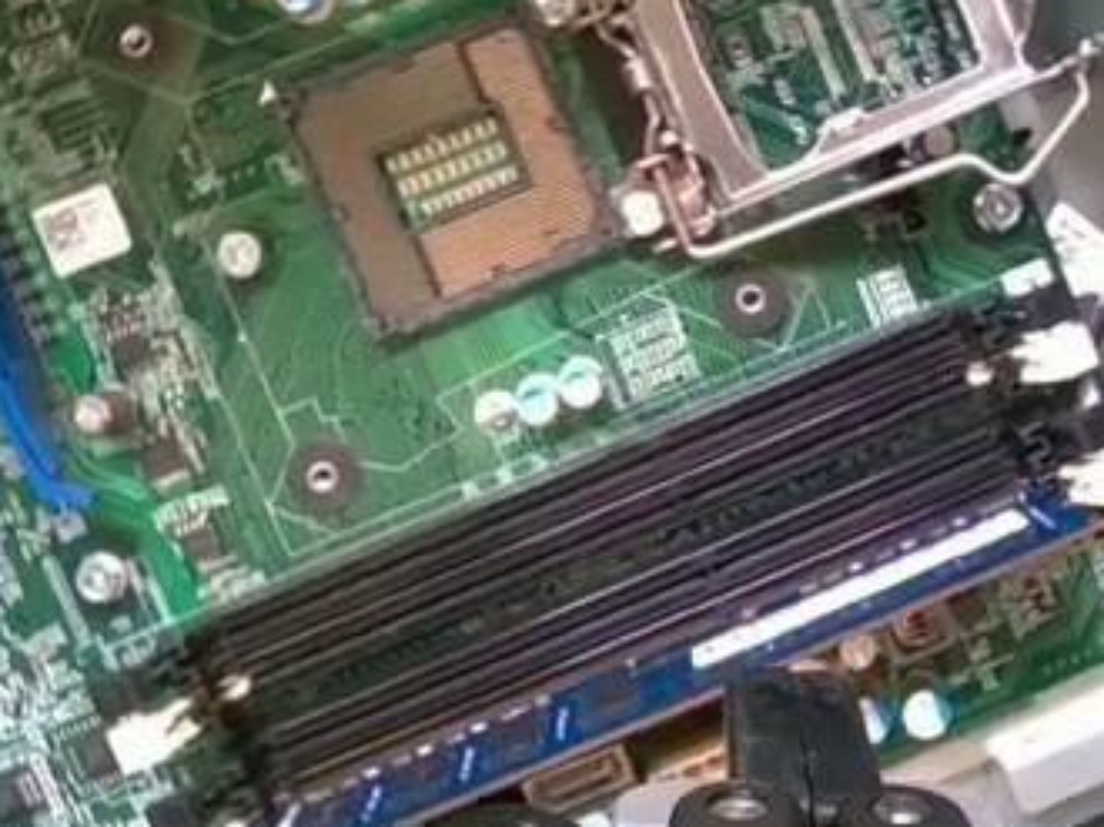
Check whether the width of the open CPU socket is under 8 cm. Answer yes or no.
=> yes
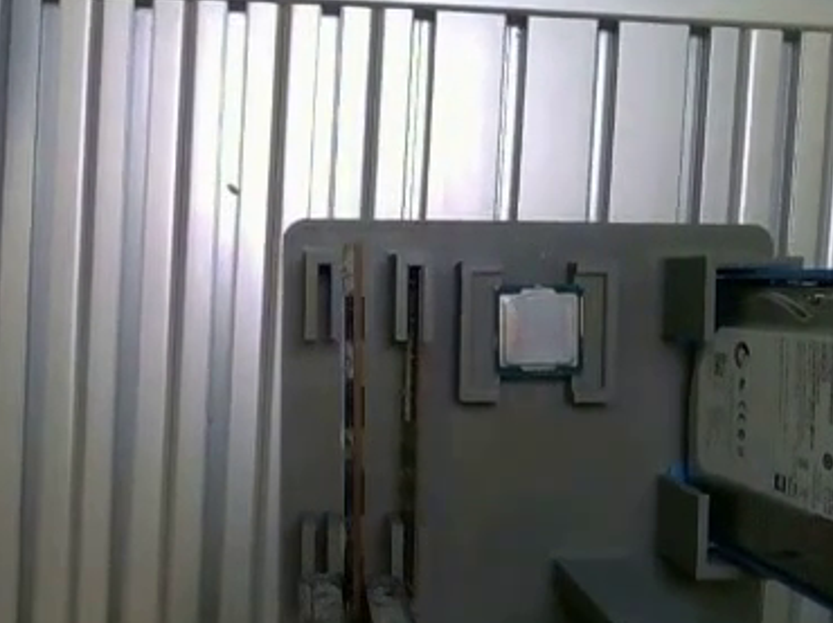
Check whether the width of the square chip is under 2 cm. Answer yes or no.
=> no
